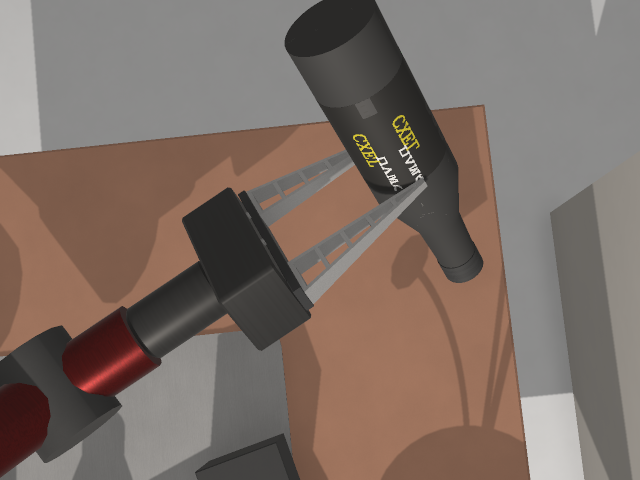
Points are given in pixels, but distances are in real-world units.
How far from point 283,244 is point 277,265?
139mm

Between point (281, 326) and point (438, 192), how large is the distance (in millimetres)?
135

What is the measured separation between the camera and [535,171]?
1606 mm

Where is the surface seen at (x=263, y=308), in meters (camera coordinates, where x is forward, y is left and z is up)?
(0.602, 0.035, -0.043)

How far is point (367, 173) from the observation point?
2.045 ft

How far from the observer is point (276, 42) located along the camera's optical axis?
5.399 ft

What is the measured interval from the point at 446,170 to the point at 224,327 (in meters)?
0.226

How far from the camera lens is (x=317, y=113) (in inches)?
64.14

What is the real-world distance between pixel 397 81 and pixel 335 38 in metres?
0.049

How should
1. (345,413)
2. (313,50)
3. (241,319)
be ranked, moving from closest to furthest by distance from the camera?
(313,50) → (241,319) → (345,413)

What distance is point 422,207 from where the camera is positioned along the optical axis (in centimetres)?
63.4

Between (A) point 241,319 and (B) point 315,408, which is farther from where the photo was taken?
(B) point 315,408

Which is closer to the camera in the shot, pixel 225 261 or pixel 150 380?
pixel 225 261

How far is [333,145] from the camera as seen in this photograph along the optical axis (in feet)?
2.494

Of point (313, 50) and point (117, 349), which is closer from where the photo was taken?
point (313, 50)

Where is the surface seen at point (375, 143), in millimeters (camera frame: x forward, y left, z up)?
(596, -34, 60)

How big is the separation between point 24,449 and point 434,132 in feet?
1.070

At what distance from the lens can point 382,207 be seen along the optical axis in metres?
0.616

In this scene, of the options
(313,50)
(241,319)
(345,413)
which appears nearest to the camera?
(313,50)

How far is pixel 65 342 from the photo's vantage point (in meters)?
0.639

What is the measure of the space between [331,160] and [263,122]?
0.971 metres

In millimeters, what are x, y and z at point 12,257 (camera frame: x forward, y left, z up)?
(759, 242, -14)

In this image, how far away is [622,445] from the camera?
1.299 m
